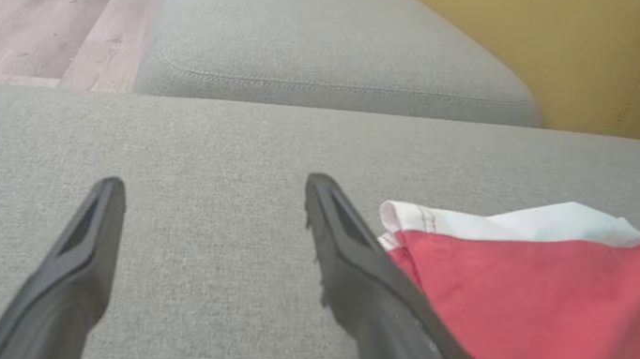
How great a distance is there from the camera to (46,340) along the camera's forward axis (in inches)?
2.34

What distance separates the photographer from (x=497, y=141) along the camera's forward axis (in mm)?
448

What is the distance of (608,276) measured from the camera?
0.767 ft

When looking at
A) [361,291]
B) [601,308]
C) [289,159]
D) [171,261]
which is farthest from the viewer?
[289,159]

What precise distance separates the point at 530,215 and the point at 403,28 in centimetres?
55.8

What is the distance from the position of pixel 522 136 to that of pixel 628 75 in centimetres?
27.6

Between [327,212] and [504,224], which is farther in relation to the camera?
[504,224]

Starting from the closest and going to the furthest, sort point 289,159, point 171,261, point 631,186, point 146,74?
point 171,261 < point 289,159 < point 631,186 < point 146,74

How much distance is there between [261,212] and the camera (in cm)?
28.5

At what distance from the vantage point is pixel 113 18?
1547 millimetres

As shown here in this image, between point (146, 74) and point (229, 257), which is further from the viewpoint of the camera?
point (146, 74)

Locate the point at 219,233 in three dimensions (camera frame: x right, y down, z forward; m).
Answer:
(-0.058, 0.031, 0.261)

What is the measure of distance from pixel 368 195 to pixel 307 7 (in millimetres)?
511

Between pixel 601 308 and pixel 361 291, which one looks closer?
pixel 361 291

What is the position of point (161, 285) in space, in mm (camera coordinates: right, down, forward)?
(-78, 54, 223)

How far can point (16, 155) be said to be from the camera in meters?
0.281

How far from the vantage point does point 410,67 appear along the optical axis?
649 millimetres

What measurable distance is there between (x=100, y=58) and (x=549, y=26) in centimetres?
111.3

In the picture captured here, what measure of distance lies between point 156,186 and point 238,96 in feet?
0.986

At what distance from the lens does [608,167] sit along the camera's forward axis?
1.451 feet

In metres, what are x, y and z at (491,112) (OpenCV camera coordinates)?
(0.220, -0.091, 0.665)

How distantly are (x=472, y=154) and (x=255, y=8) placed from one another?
43.5cm

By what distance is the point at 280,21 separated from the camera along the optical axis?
666 mm
